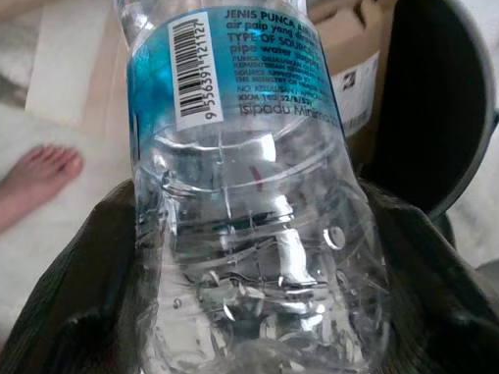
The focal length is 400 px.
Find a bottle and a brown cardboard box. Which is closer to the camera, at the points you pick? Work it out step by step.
Bottle: at (263, 290), depth: about 7.2 cm
Brown cardboard box: at (352, 21), depth: about 38.3 cm
Compare the depths: 7.2 < 38.3
Closer to the camera: bottle
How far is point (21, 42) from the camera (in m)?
0.73
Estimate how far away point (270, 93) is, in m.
0.08
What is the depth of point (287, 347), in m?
0.07
